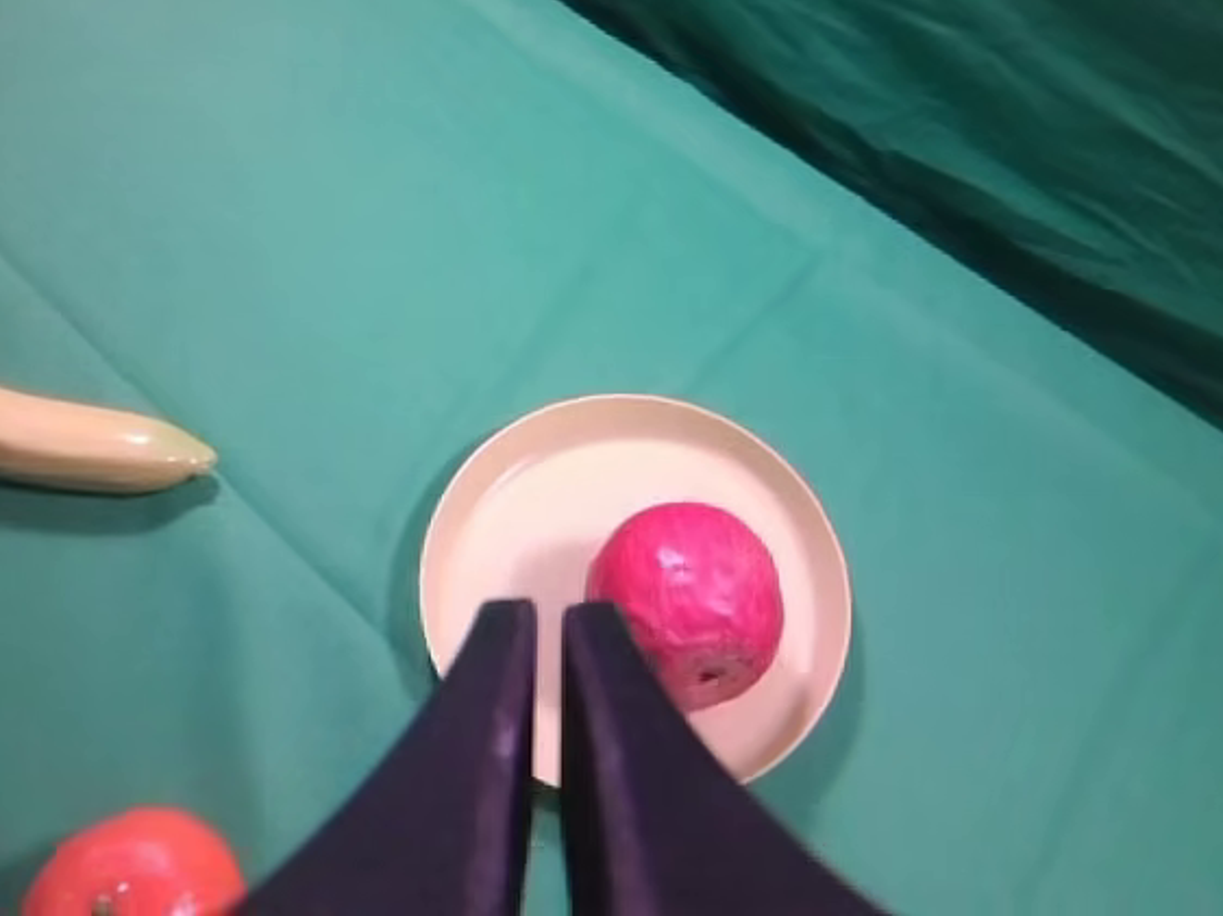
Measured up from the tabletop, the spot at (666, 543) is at 7.5 centimetres.
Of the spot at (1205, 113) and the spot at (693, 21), the spot at (693, 21) is lower.
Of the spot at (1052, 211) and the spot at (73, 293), the spot at (73, 293) is lower.
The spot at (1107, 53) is 12.4 centimetres above the tabletop.
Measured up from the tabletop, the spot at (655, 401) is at 2.0 centimetres.
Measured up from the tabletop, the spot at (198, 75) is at 0.0 centimetres.
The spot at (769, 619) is 6.1 centimetres above the tabletop.
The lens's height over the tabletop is 45.3 centimetres.
